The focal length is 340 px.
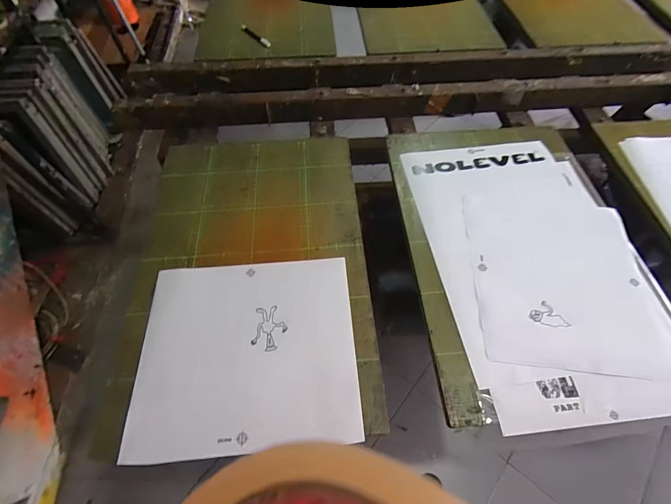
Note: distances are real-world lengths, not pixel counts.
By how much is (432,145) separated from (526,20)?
649 mm

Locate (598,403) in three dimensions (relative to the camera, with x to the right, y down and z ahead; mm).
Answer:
(370, 213, 477)

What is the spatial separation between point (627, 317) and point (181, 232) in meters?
0.757

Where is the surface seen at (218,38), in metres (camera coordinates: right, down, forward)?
(-0.328, -0.598, 0.952)

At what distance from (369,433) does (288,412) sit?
0.119 m

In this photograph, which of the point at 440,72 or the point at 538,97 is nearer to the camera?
the point at 538,97

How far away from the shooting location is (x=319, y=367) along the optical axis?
1.679ft

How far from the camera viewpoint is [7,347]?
3.387ft

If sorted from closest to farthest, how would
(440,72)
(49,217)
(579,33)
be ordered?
(440,72) → (579,33) → (49,217)

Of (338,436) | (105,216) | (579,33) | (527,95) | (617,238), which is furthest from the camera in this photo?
(105,216)

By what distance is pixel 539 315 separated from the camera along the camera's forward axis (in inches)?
21.34

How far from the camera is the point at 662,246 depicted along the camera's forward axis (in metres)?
0.616

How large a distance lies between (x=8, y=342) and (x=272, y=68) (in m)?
1.133

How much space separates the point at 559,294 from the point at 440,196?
26.4 cm

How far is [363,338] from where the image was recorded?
1.709ft

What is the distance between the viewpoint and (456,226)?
63.1 cm

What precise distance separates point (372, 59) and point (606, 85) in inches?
21.61

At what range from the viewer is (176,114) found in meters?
0.756

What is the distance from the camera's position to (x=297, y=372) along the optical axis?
51.2cm

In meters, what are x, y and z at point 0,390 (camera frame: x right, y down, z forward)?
(-0.980, 0.406, 0.992)

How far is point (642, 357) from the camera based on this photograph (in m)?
0.504

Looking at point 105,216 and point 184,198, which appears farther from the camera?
point 105,216

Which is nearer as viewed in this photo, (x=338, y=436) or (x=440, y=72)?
(x=338, y=436)
